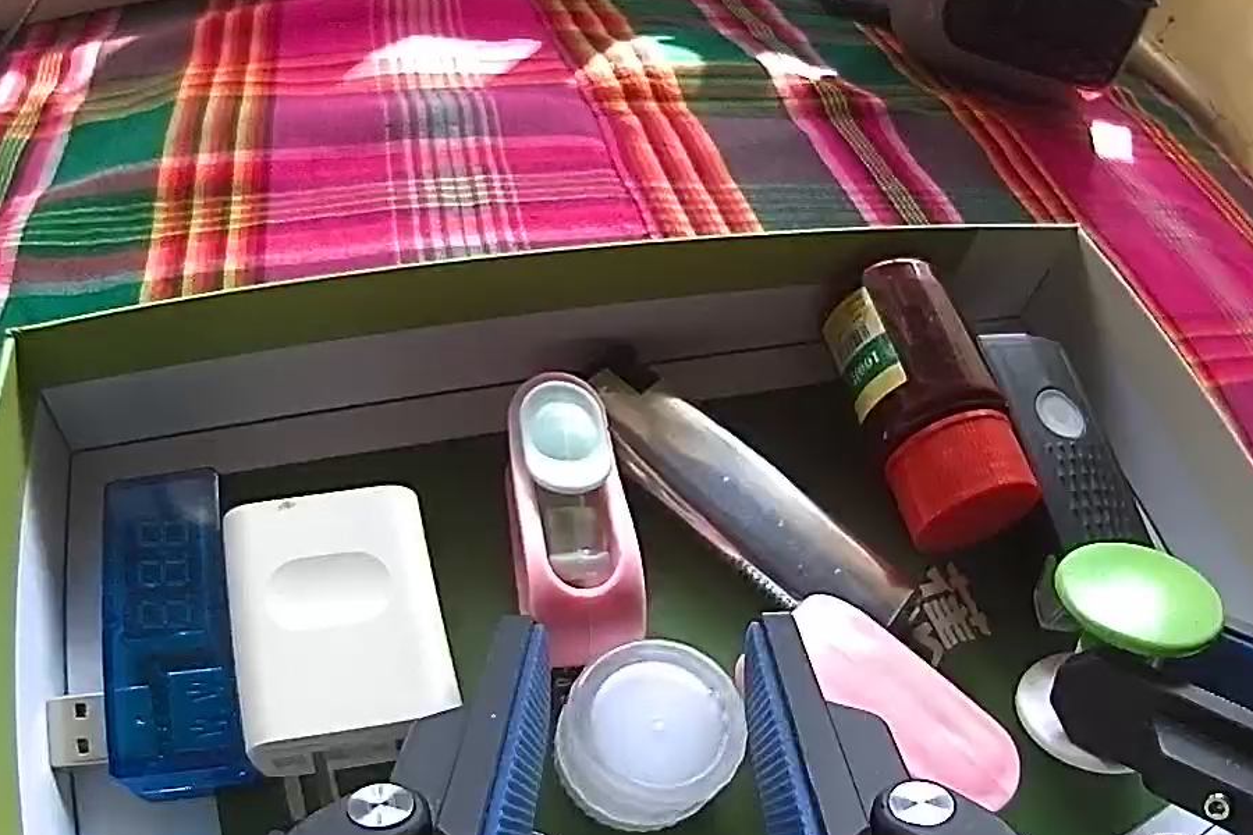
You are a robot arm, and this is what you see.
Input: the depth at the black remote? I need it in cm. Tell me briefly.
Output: 16.2 centimeters or so.
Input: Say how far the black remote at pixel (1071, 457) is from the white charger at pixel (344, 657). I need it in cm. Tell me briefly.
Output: Roughly 14.2 centimeters.
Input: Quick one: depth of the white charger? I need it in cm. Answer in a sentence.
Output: It's 11.3 centimeters away.
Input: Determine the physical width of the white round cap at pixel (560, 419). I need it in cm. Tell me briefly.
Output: Close to 1.5 centimeters.
